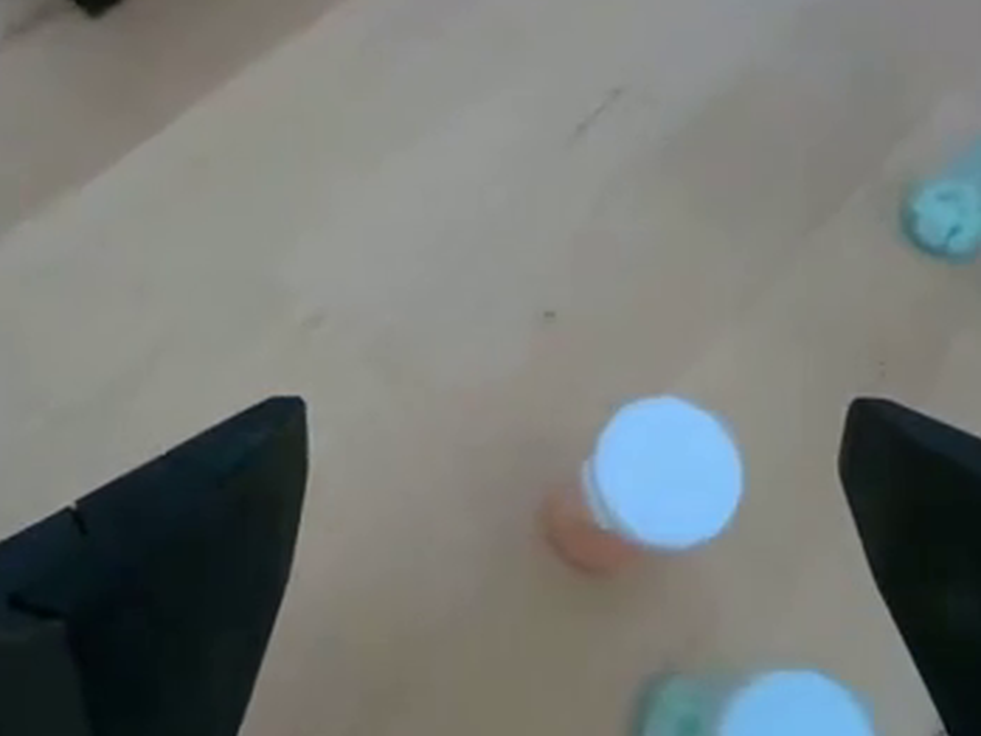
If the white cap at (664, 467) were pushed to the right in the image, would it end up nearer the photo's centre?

No

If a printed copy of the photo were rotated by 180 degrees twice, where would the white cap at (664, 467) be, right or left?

Right

